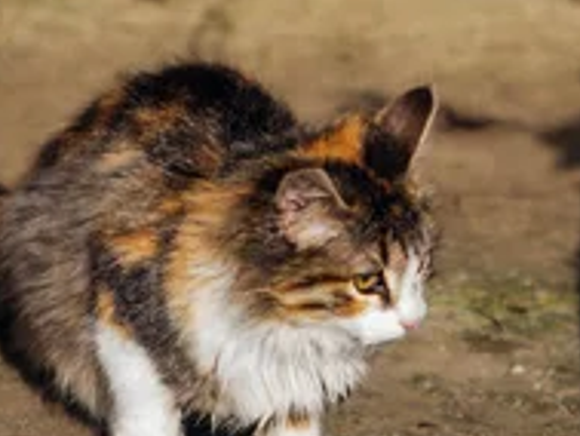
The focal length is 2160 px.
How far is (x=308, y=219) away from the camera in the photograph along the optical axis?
3487 millimetres

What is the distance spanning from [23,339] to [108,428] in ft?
0.85

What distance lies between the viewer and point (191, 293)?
11.8ft

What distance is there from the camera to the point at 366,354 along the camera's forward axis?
372cm

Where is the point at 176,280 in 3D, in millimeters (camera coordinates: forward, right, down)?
(3590, -189, 105)

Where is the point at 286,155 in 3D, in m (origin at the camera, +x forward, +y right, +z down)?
(3.66, -0.01, -0.11)

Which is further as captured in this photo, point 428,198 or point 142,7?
point 142,7

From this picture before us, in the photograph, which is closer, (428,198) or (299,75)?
(428,198)

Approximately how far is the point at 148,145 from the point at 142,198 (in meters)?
0.14

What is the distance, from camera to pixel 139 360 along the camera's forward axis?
3.62 metres

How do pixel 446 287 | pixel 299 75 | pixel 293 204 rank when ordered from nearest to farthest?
pixel 293 204
pixel 446 287
pixel 299 75

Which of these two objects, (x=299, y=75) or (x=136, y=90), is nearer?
(x=136, y=90)

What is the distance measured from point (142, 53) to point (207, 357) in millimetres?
2142

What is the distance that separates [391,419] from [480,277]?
694 millimetres

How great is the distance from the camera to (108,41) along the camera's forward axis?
18.7 feet

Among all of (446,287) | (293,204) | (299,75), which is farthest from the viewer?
(299,75)

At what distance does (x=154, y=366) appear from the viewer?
3615mm

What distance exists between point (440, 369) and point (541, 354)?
0.21m

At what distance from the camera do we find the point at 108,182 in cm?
376

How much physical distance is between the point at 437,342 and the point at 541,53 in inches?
71.4

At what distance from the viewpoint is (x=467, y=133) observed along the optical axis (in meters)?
5.32

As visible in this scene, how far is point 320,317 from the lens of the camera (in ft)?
11.7

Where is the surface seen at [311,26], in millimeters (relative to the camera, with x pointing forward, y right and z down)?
(5908, 58, -523)
